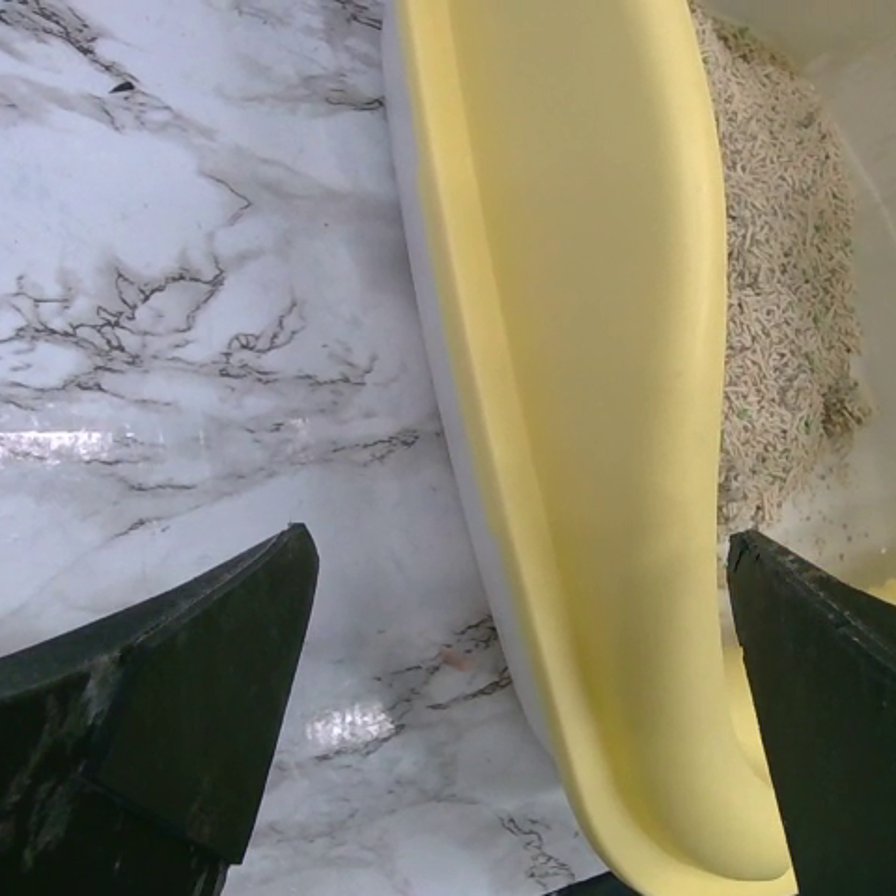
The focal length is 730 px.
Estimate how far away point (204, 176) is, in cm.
23.6
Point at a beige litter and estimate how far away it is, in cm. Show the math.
Location: (792, 396)
Opposite edges: (771, 51), (794, 491)
Size in the image = sqrt((794 - 771)**2 + (491 - 51)**2) = 441 px
True size ~ 21.4 cm
Distance = focal length * true size / size in the image = 730 * 21.4 / 441 = 35.4 cm
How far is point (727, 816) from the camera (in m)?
0.191
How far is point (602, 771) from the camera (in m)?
0.193
